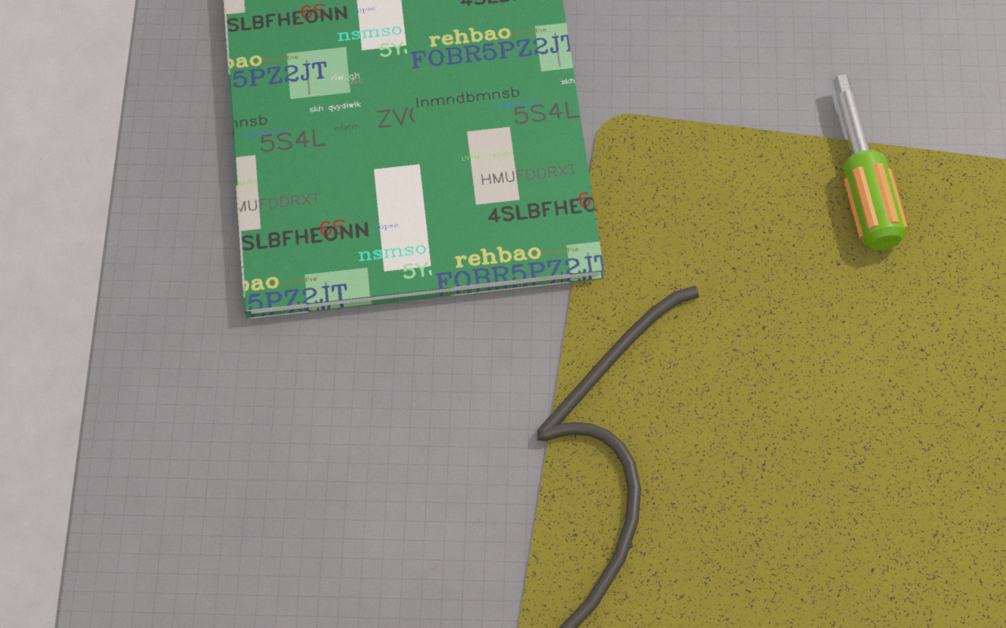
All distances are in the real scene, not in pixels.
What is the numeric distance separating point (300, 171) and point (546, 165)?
12.0 centimetres

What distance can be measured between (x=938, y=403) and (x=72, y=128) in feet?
4.08

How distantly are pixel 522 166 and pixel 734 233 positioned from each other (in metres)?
0.11

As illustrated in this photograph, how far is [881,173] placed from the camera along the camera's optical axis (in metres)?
0.98

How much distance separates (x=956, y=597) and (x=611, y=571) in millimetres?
153

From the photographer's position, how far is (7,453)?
1.86 meters

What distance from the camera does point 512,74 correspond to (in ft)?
3.37

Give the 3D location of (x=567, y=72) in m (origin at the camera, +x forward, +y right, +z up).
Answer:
(1.028, 0.032, 0.120)

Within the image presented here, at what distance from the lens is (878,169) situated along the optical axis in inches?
38.78

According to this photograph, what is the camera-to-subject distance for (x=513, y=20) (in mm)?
1042

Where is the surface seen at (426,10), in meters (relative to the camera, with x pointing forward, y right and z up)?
(1.046, -0.039, 0.154)

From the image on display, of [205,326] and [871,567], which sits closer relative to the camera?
[871,567]

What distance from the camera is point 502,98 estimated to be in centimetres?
102.2

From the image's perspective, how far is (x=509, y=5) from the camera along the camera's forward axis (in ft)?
3.43

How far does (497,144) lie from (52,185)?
1.06 m

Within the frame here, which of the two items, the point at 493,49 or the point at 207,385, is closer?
the point at 207,385

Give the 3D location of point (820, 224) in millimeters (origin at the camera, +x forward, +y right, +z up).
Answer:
(998, 153, 43)

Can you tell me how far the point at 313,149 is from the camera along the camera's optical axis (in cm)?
101.2

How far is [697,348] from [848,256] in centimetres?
8.8

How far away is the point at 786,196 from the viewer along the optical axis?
1005mm
